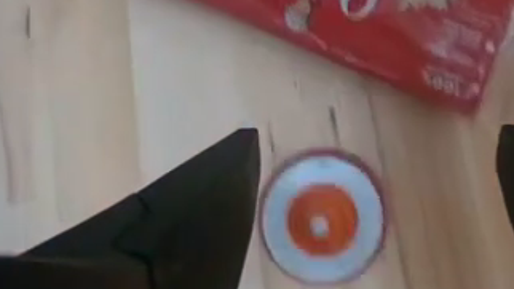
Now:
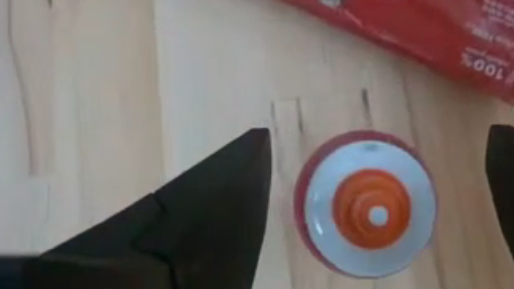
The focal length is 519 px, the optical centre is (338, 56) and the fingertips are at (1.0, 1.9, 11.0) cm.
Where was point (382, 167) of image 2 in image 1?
[333, 182]
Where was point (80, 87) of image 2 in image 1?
[58, 114]
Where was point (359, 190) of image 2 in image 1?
[312, 203]
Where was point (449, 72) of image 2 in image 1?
[411, 90]
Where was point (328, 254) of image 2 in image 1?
[282, 262]
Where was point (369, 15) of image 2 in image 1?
[334, 37]
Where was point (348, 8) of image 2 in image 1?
[314, 32]
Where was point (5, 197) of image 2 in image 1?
out of view
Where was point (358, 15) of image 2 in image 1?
[323, 37]
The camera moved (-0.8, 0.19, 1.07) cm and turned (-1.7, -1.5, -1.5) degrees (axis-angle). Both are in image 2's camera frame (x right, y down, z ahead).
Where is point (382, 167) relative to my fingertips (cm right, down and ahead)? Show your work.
In image 1: (333, 182)
Lens distortion: small
Corrected for the turn = (333, 182) rotated by (1.7, 1.5, 1.5) degrees = (344, 166)
Parallax in x = 344 − 382 = -38 px
Pixels from centre = 344 − 338 = 6 px
Depth = (focal length × move right − pixels from centre × move ahead) ÷ parallax = (519 × (-0.8) − 6 × 1.07) ÷ (-38) = (-415.2 − 6.42) ÷ (-38) = -421.62 ÷ (-38) = 11.1 cm
Right of the camera = (x − centre x) × depth ÷ focal length = (382 − 338) × 11.1 ÷ 519 = 0.9 cm
Down from the camera = (y − centre y) × depth ÷ focal length = (167 − 56) × 11.1 ÷ 519 = 2.4 cm
Offset = (right, down, depth) − fingertips = (0.9, 2.4, 11.1) − (1.0, 1.9, 11.0) = (-0.1, 0.5, 0.1) cm
Is that point where the fingertips would close? yes
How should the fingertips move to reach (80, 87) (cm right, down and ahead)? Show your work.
In image 1: (58, 114)
Lens distortion: small
Corrected for the turn = (58, 114) rotated by (1.7, 1.5, 1.5) degrees = (75, 91)
Parallax in x = 75 − 80 = -5 px, too small to triangulate
Depth ≈ 21.2 cm
Right of the camera = (x − centre x) × depth ÷ focal length = (80 − 338) × 21.2 ÷ 519 = -10.5 cm
Down from the camera = (y − centre y) × depth ÷ focal length = (87 − 56) × 21.2 ÷ 519 = 1.3 cm
Offset = (right, down, depth) − fingertips = (-10.5, 1.3, 21.2) − (1.0, 1.9, 11.0) = (-11.5, -0.6, 10.2) cm
Is that point where the fingertips would close? no
